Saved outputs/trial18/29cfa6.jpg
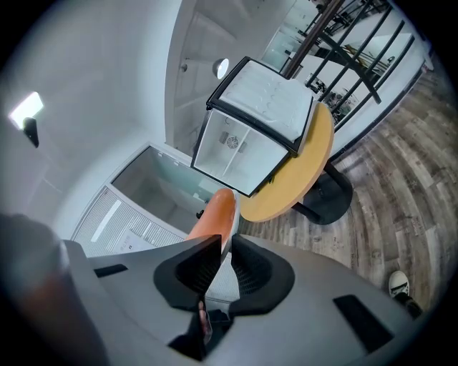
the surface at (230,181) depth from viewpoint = 72.8 cm
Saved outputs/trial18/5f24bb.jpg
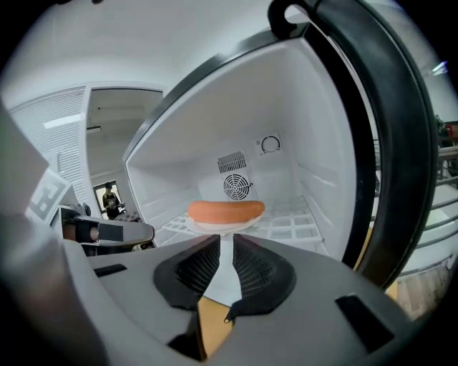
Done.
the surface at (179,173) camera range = 35.6 cm
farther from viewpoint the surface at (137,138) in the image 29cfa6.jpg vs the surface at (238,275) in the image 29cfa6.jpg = the surface at (137,138) in the image 29cfa6.jpg
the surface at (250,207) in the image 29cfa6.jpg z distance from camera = 70.8 cm
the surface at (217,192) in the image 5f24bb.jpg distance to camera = 36.3 cm
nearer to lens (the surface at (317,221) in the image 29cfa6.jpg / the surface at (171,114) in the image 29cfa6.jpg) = the surface at (317,221) in the image 29cfa6.jpg
